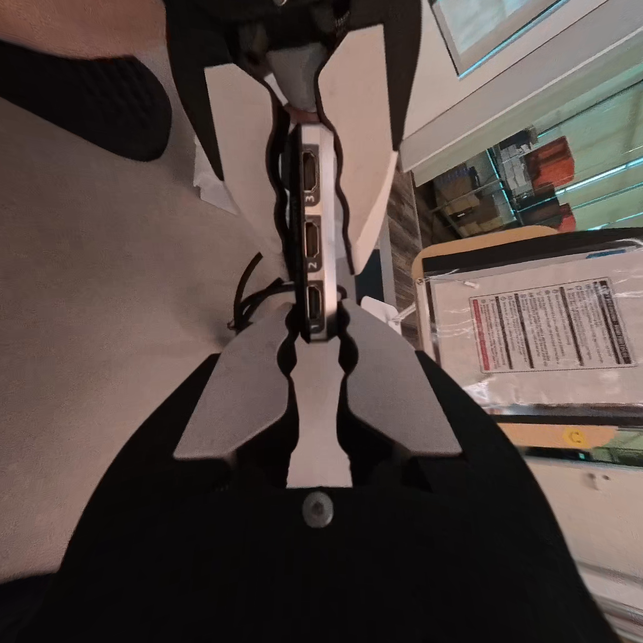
need distance the switch near (313,229) to pixel (152,81)
I need it in centimeters. Number only.
37.3
From the viewpoint of this shot, is the plastic-covered sheet near (539,330) under 60 centimeters away?
yes
which of the switch near (313,229) and pixel (399,301) does the camera see from farther away
pixel (399,301)
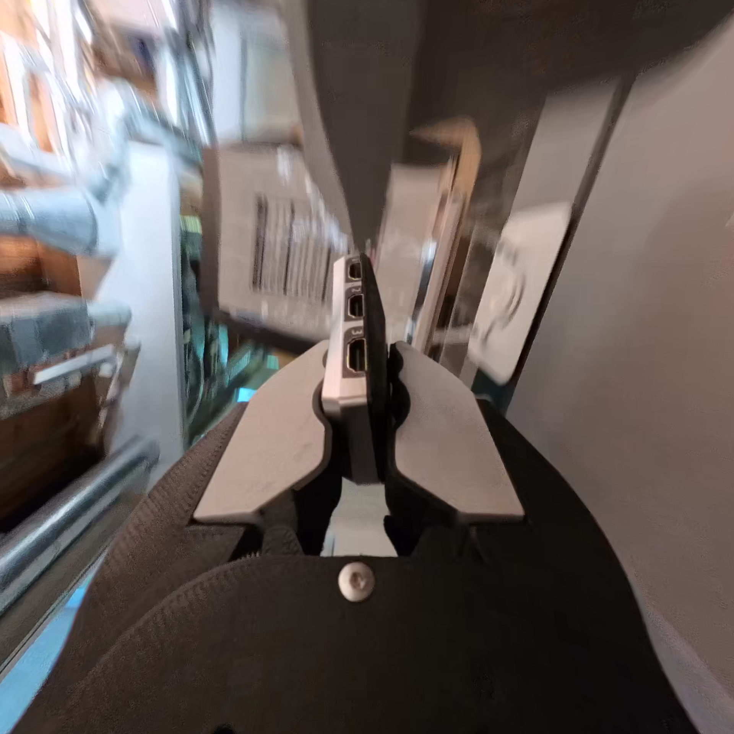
need distance pixel (445,233) to the switch near (354,349)
I need it in centimeters. Number only.
28.8
From the viewpoint of this shot, is the switch near (354,349) under 20 centimeters away?
yes
which of pixel (426,473) and pixel (445,233) does the camera see from farther away
pixel (445,233)
